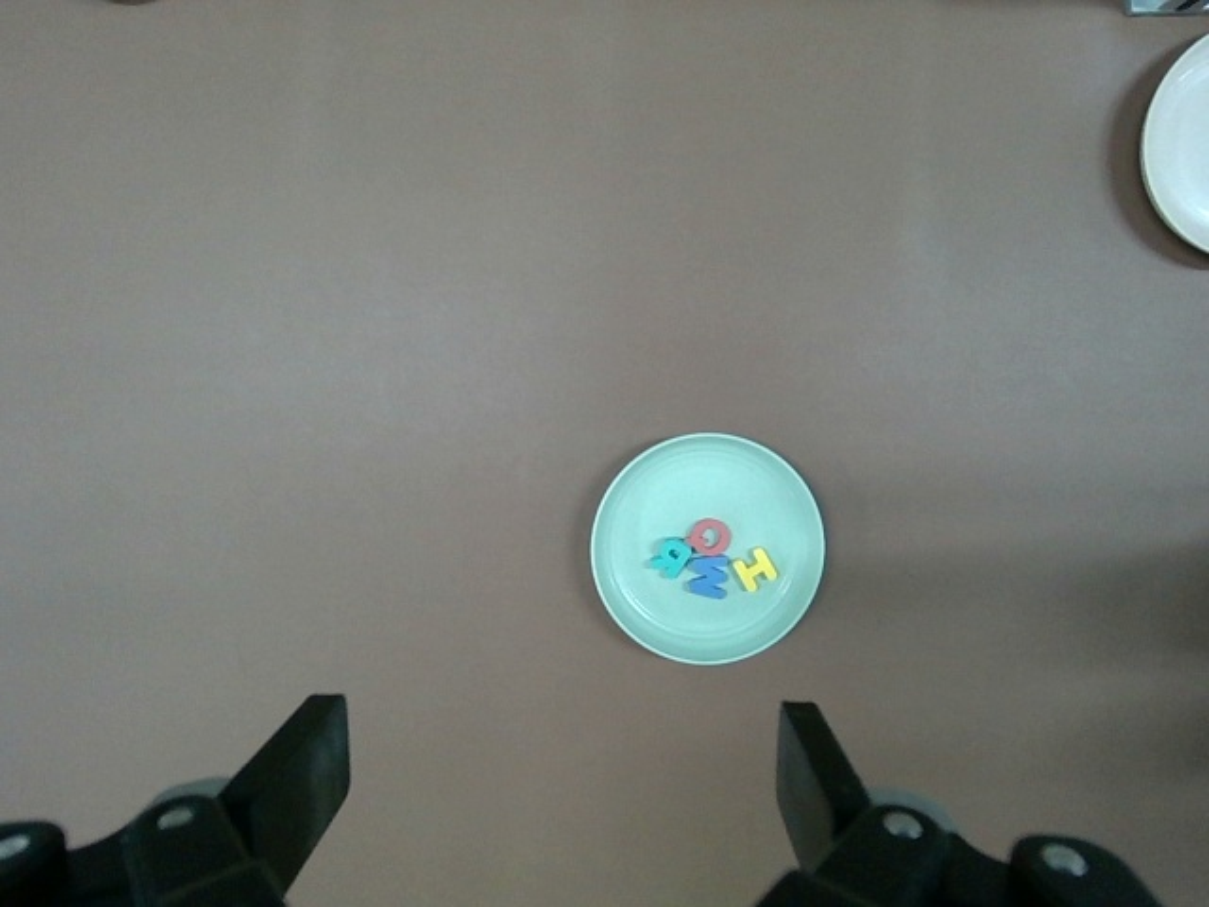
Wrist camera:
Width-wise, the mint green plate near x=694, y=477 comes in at 19.7 cm.
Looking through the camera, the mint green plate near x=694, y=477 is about 64.0 cm away.
